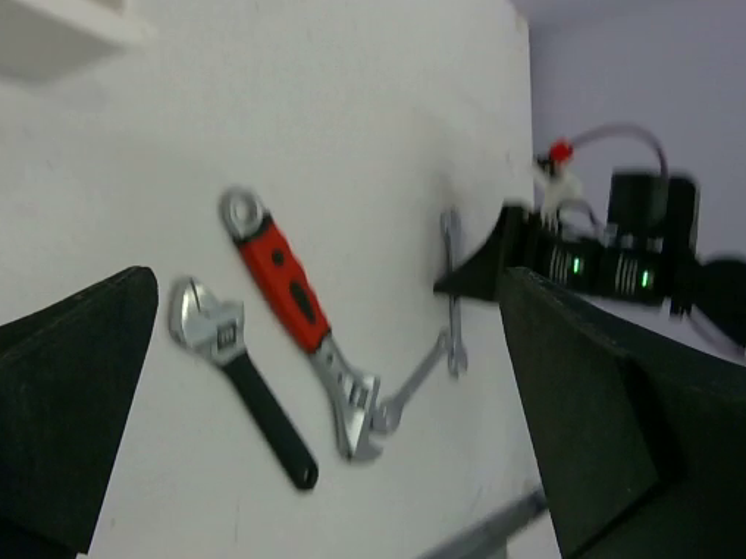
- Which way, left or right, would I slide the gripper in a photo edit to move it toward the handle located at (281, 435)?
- Left.
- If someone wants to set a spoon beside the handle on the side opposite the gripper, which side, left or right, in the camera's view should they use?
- Left.
